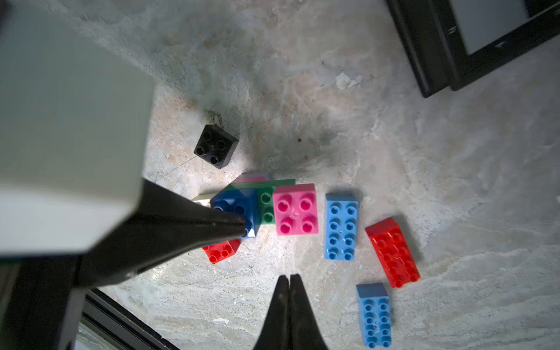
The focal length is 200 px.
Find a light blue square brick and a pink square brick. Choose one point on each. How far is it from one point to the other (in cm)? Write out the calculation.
Light blue square brick: pixel (343, 206), depth ≈ 19.9 cm
Pink square brick: pixel (294, 198), depth ≈ 13.9 cm
Gap in the image plane ≈ 5.4 cm
Depth gap = 19.9 − 13.9 = 6.0 cm
Distance = √(gap in the image plane² + depth gap²) = √(5.4² + 6.0²) = 8.1 cm
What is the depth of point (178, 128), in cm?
21.3
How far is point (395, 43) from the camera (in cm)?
18.2
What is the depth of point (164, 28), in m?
0.191
